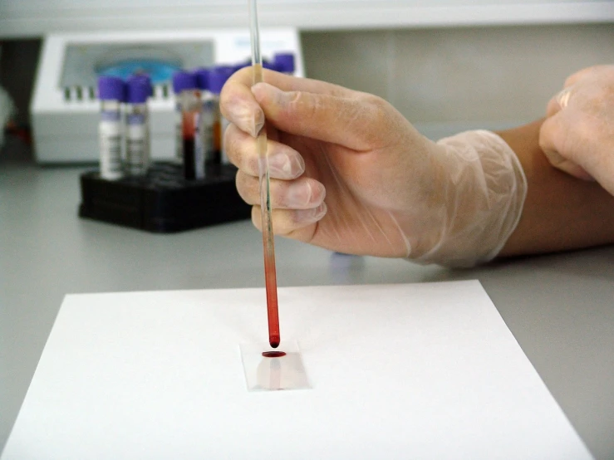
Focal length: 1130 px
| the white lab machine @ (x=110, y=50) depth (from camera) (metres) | 0.848 |
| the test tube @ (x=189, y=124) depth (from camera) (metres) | 0.677 |
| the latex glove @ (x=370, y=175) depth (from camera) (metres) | 0.543 |
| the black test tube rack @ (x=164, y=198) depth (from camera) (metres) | 0.648 |
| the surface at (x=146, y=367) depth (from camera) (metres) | 0.477 |
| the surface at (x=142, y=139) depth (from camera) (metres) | 0.693 |
